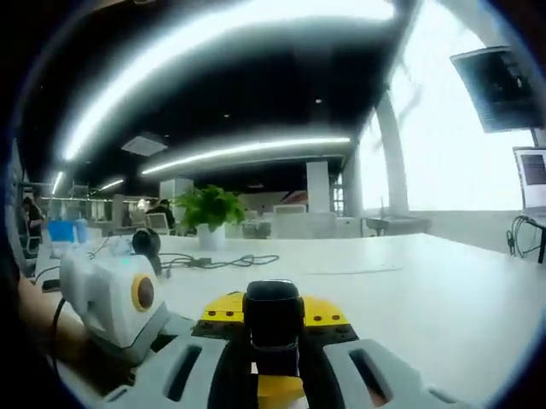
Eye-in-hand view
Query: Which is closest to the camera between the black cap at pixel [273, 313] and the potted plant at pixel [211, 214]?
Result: Between the black cap at pixel [273, 313] and the potted plant at pixel [211, 214], the one that comes first in depth is the black cap.
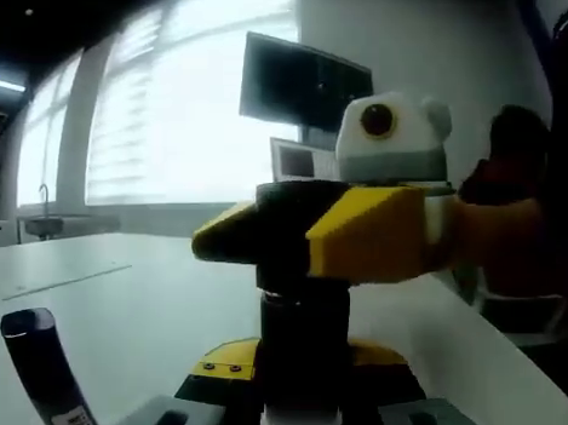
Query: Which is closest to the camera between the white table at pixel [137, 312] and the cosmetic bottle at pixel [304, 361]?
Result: Between the white table at pixel [137, 312] and the cosmetic bottle at pixel [304, 361], the one that comes first in depth is the cosmetic bottle.
